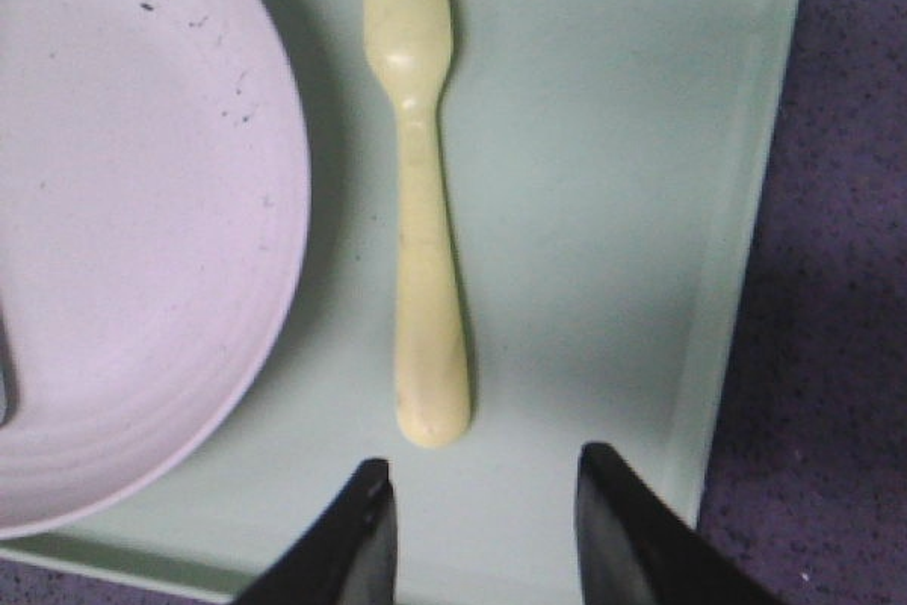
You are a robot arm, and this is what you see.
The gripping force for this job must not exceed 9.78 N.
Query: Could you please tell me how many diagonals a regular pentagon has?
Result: A regular pentagon has five diagonals.
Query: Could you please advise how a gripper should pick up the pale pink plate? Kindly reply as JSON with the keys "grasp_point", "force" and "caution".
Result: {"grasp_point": "the raised rim, with one finger on each side of the edge", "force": "gentle but firm", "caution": "clear the grey item at the left of the image off the plate first, and keep the plate level while lifting"}
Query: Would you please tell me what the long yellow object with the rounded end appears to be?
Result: It appears to be an eating utensil, such as a fork or spoon, with its tip out of view.
Query: Looking at this frame, how far are the fingertips from the yellow fork at (416, 217) (centimetres)? A rough figure will do.
Result: about 12 centimetres
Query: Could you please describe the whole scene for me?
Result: A pale green tray rests on a dark, purplish speckled surface, with a pale pink plate on the left and a yellow utensil lying beside it. Part of a grey object shows on the plate at the left edge of the image. Two dark gripper fingers reach in from the bottom.
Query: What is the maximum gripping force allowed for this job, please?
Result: 9.78 N
